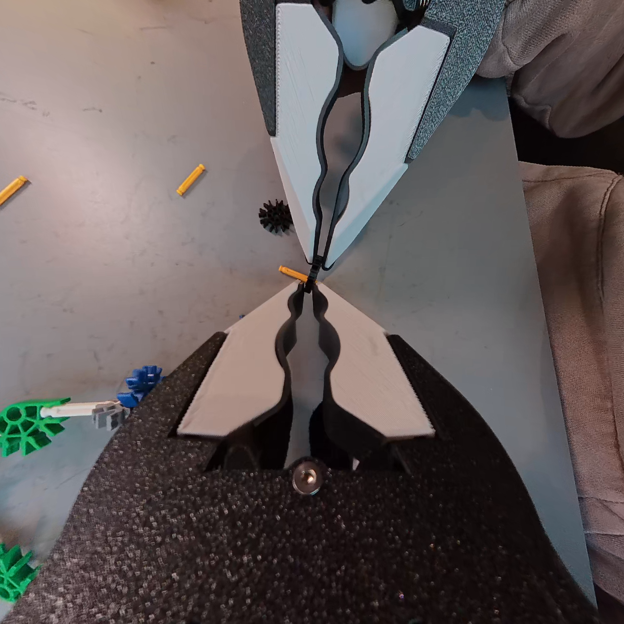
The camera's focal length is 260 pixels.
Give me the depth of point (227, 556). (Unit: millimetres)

The depth is 42 millimetres.

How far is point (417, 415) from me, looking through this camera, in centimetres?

I'd estimate 6.9 centimetres.

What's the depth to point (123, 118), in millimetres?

Depth: 178 millimetres.

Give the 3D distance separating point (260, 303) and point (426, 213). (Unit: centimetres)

About 13.5 centimetres.

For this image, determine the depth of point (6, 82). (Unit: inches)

Looks like 6.8 inches.

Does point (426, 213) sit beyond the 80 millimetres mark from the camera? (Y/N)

Y

